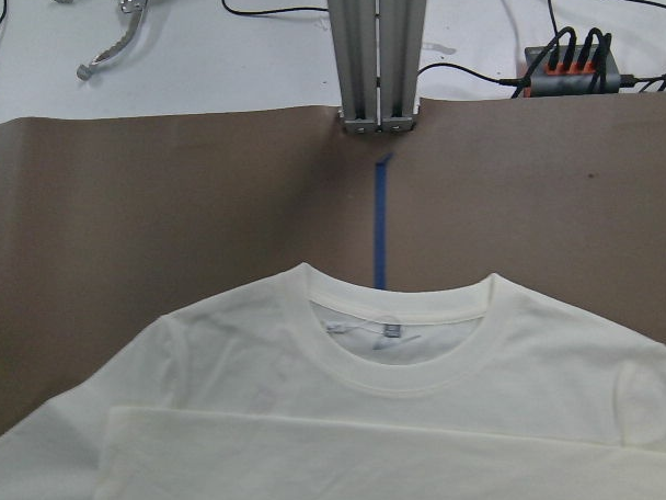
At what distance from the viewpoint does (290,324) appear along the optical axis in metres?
0.441

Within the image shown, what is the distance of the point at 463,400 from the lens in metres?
0.411

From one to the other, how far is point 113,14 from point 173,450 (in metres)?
0.558

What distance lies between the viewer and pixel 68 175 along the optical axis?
0.500 metres

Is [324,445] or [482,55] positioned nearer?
[324,445]

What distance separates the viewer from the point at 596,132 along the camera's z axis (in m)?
0.454

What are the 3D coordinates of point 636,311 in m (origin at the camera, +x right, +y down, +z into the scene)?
(0.250, 0.051, 0.414)

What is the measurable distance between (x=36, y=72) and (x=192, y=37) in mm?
209

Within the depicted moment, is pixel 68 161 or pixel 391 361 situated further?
pixel 68 161

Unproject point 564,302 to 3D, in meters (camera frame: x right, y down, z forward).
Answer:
(0.194, 0.044, 0.422)

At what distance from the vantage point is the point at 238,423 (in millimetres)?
425

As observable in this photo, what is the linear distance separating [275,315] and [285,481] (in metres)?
0.135

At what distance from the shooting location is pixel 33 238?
48.8cm

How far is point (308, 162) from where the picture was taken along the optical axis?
1.563 ft

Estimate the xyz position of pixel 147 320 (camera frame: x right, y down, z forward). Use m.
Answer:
(-0.167, 0.063, 0.457)

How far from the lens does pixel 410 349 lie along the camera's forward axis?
42.5 cm

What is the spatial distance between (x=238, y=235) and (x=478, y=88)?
1.091 ft

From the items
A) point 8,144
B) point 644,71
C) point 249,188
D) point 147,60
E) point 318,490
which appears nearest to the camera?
point 318,490

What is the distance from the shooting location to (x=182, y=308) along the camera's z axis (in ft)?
1.496

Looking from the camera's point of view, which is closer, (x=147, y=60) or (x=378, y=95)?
(x=378, y=95)

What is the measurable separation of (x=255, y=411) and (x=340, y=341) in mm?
91

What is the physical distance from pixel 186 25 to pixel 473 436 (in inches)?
23.06

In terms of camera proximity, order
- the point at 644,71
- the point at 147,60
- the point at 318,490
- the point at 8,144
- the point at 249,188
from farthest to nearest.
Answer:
the point at 147,60 > the point at 644,71 > the point at 8,144 > the point at 249,188 > the point at 318,490
